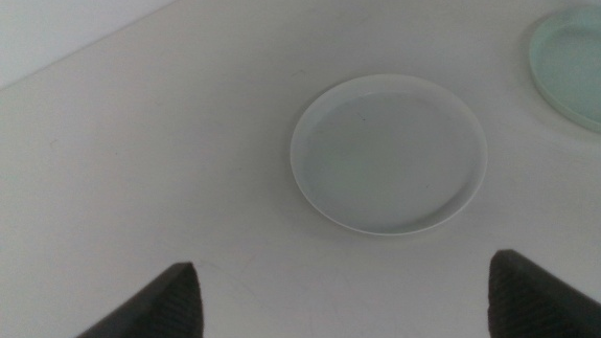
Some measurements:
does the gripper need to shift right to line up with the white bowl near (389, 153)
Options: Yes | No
Yes
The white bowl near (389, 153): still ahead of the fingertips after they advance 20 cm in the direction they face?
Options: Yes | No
Yes
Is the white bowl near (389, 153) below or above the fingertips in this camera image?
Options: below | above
above
